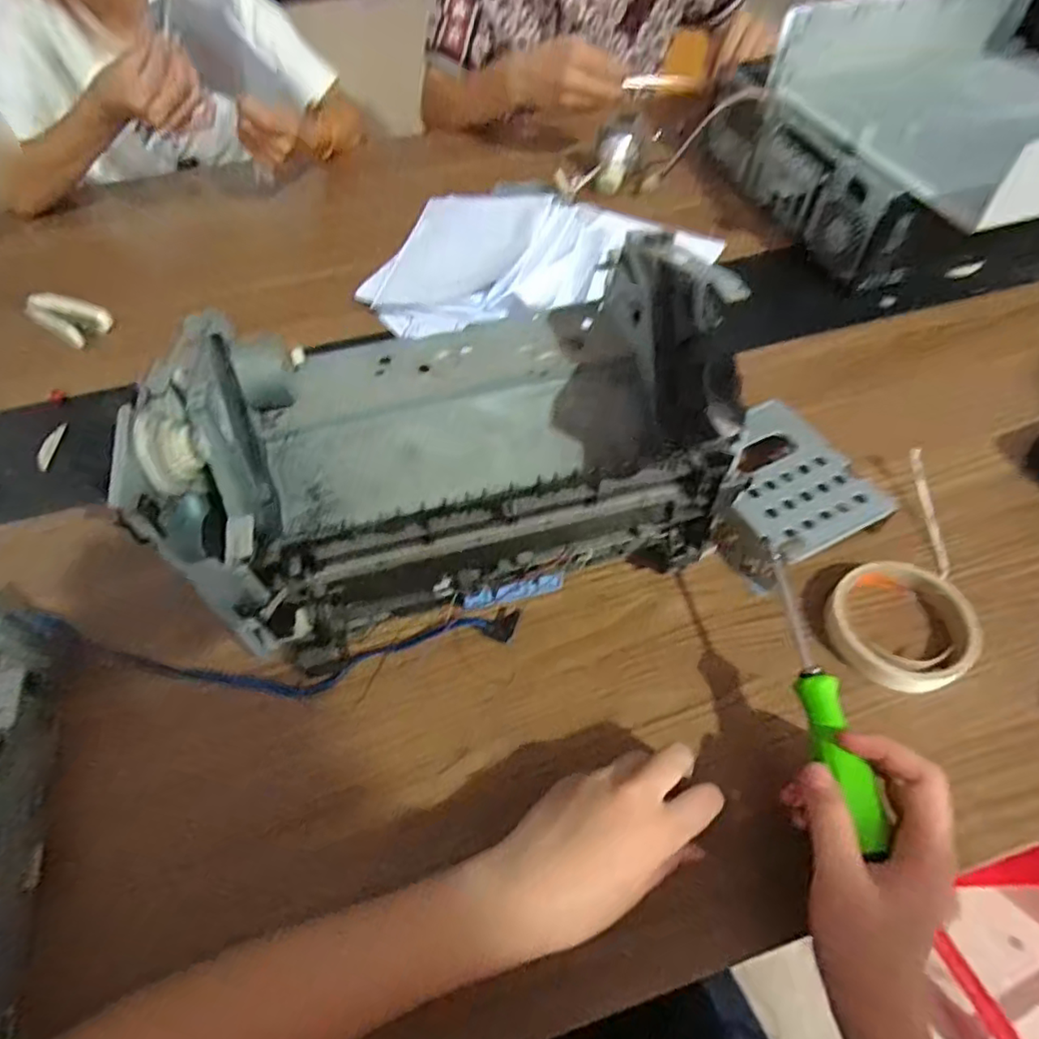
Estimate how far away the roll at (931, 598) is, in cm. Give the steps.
Edge pixels: (824, 628), (981, 628)
Actual span ≈ 10.3 cm
Apparent span = 981 - 824 = 157 px
Focal length ≈ 600 px
Distance from the camera = focal length × actual span / apparent span = 600 × 10.3 / 157 = 39.4 cm
